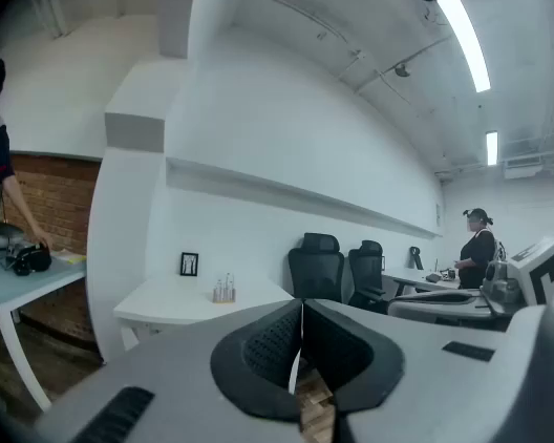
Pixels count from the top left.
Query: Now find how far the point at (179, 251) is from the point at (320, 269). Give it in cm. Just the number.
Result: 106.6
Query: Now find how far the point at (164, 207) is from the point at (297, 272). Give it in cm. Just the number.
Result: 106.7
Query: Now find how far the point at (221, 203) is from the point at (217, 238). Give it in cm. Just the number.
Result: 25.3
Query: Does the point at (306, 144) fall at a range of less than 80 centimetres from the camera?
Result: No
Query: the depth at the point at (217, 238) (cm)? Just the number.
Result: 110.0
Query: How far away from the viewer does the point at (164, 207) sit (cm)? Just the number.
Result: 97.1
